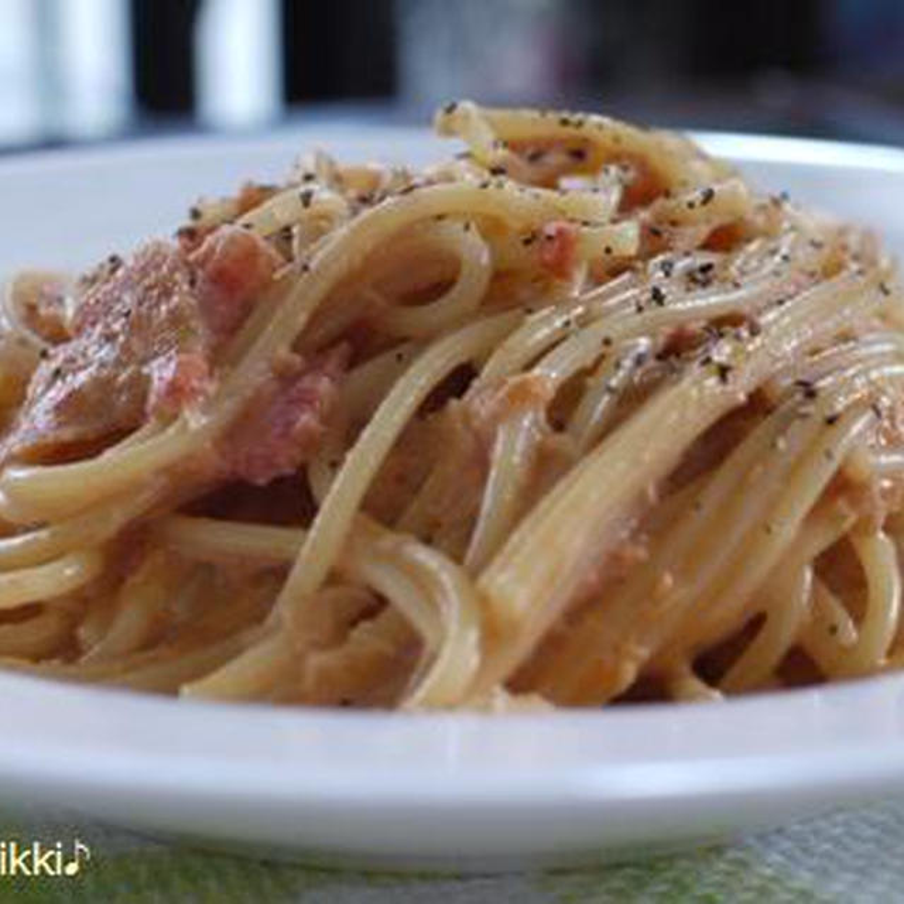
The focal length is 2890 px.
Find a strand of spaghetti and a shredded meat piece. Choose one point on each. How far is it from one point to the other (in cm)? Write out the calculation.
Strand of spaghetti: at (636, 468), depth: about 22.9 cm
Shredded meat piece: at (283, 420), depth: about 23.6 cm
Difference across the image: about 2.9 cm
Depth difference = 23.6 - 22.9 = 0.7 cm
Straight-line distance = sqrt(difference across the image^2 + depth difference^2) = sqrt(2.9^2 + 0.7^2) = 3.0 cm
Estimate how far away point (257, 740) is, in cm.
19.0
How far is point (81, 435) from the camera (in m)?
0.25
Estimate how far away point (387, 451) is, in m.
0.23
